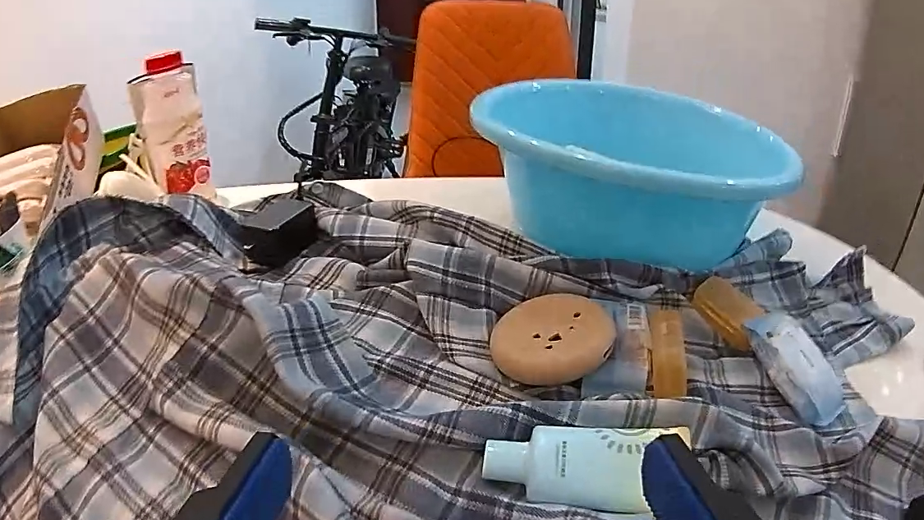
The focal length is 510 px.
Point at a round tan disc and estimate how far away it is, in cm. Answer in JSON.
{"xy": [551, 339], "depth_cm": 31.1}
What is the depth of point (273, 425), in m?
0.28
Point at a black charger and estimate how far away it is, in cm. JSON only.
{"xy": [276, 231], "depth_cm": 40.2}
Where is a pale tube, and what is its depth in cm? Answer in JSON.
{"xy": [576, 469], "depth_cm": 23.7}
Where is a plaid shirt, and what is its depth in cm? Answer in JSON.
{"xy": [305, 403], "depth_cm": 28.5}
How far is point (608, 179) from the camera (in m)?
0.30
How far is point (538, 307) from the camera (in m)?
0.34
